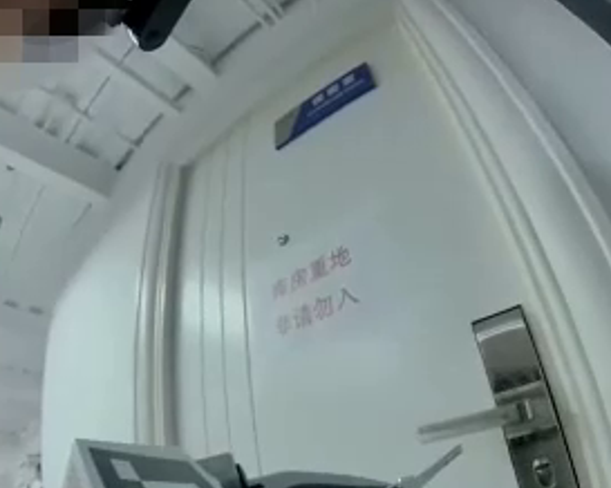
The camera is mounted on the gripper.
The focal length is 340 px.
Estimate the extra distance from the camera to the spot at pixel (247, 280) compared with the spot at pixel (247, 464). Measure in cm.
19.7 cm
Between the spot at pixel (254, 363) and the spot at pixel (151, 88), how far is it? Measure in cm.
133.1 cm
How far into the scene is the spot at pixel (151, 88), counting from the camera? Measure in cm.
143.4 cm
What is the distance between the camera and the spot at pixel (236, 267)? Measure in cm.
77.5 cm
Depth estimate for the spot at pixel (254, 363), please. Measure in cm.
61.7 cm
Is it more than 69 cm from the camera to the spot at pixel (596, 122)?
No
